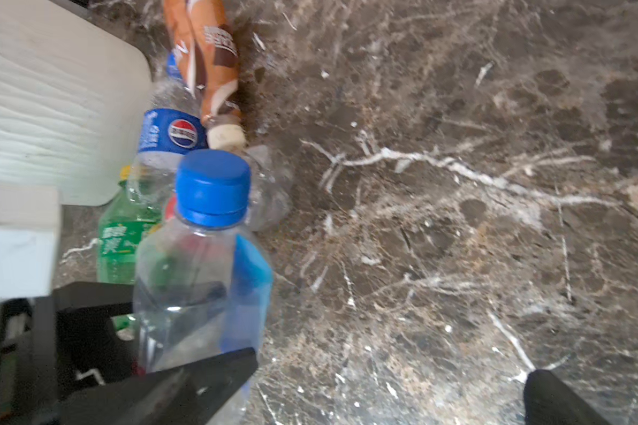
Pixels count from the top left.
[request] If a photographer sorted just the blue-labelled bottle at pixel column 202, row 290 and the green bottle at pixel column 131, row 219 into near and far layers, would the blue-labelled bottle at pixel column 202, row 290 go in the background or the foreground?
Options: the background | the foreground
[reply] the foreground
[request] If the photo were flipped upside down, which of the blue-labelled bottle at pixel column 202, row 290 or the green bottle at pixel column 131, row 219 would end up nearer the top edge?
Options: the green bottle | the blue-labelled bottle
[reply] the blue-labelled bottle
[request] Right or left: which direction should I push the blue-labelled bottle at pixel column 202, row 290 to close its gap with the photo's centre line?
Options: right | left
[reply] right
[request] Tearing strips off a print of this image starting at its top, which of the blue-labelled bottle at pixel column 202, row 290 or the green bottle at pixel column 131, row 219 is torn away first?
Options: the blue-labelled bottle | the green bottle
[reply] the green bottle
